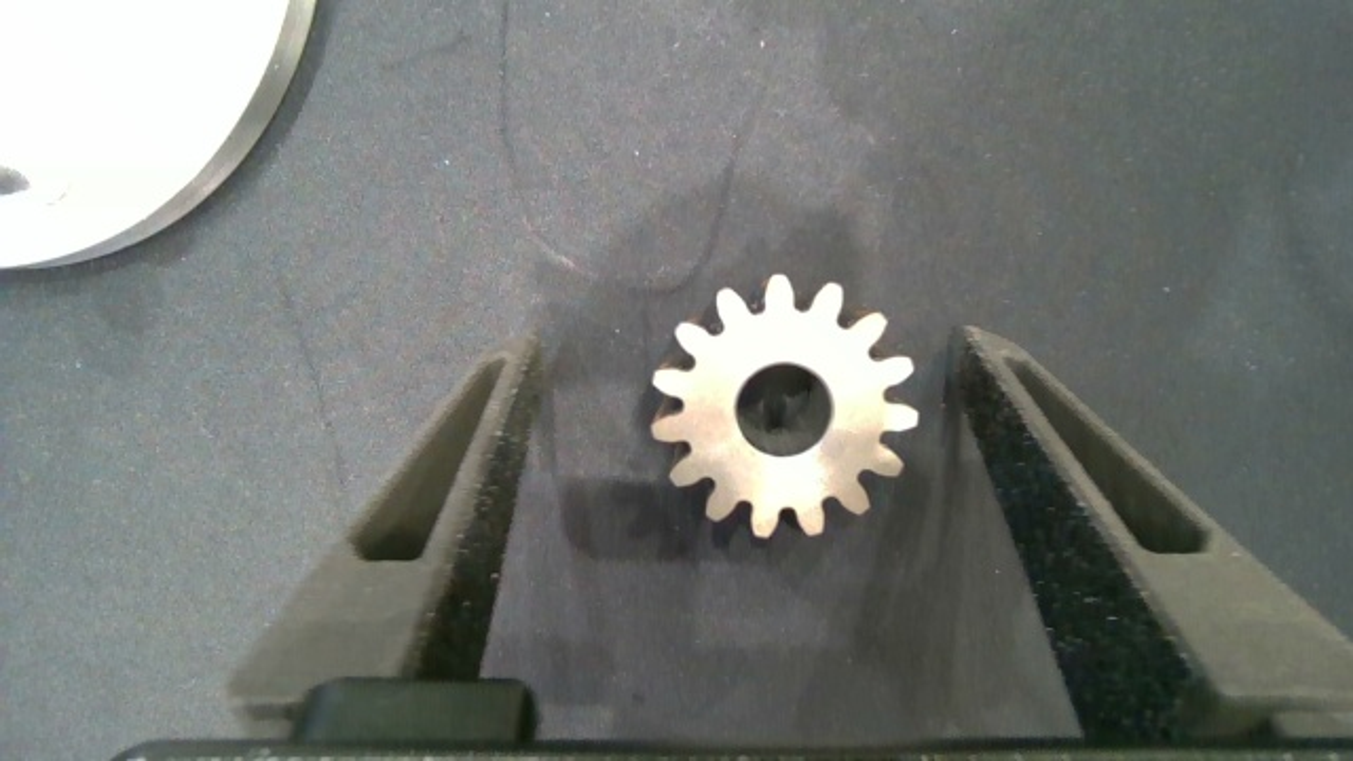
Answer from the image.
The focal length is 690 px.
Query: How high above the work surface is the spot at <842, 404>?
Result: 24 millimeters
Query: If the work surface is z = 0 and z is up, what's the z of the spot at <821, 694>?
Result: 0 millimeters
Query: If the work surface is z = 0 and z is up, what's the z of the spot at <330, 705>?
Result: 78 millimeters
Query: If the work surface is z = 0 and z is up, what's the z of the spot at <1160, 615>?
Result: 64 millimeters
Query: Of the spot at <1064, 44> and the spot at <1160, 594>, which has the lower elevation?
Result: The spot at <1064, 44>
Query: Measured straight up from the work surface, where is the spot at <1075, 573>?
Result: 49 millimeters
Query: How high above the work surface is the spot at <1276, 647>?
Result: 67 millimeters
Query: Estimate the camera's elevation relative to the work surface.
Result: 130 millimeters
